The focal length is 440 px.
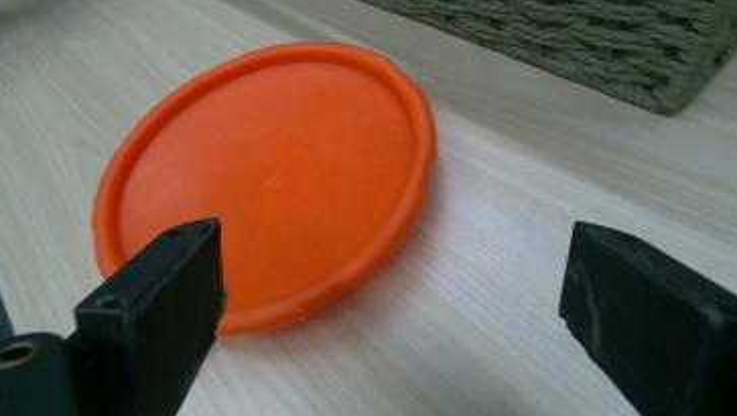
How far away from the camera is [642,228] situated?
154 millimetres

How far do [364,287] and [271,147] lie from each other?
0.277 ft

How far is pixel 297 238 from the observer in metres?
0.177

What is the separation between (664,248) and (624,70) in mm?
71

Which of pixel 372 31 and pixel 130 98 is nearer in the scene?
pixel 372 31

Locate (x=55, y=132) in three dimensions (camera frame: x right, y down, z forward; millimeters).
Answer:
(-198, -48, 268)

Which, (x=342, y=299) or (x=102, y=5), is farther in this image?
(x=102, y=5)

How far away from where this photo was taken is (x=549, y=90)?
0.643 ft

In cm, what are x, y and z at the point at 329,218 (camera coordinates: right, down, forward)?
(-1.6, 0.4, 17.8)

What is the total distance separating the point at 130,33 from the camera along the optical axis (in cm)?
31.6

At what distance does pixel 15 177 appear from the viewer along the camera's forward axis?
253 millimetres

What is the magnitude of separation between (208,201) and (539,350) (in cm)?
14.7

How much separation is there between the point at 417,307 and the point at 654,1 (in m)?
0.130

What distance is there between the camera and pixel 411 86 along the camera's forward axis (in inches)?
7.21

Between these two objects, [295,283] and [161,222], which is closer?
[295,283]

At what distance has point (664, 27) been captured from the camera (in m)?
0.153

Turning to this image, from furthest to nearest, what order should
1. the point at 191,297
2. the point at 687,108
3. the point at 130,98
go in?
the point at 130,98 > the point at 687,108 > the point at 191,297

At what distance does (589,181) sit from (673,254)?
0.120ft

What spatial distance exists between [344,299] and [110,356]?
10.8 centimetres

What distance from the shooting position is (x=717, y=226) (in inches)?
5.87

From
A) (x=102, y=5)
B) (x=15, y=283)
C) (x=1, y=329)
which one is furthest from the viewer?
(x=102, y=5)

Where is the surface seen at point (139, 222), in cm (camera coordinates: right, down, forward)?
(-10.4, 0.6, 19.5)

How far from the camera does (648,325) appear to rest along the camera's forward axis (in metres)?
0.073
